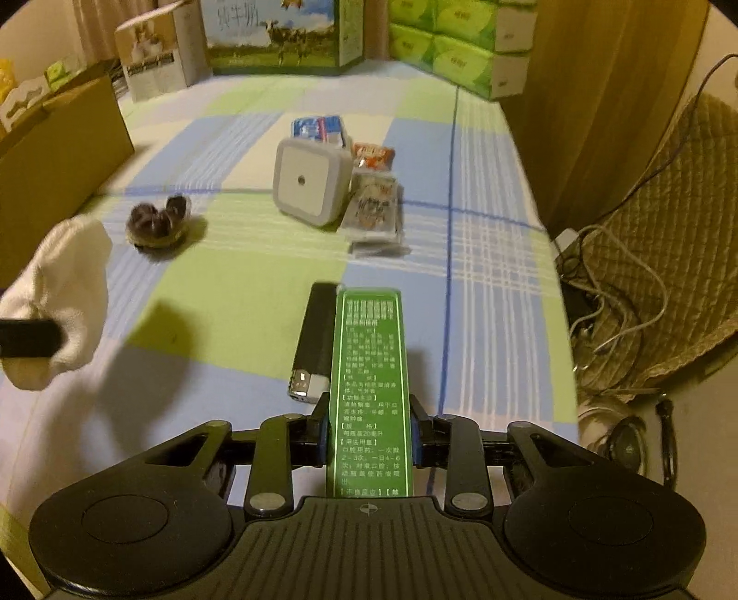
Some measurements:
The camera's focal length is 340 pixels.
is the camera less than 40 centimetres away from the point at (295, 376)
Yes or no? yes
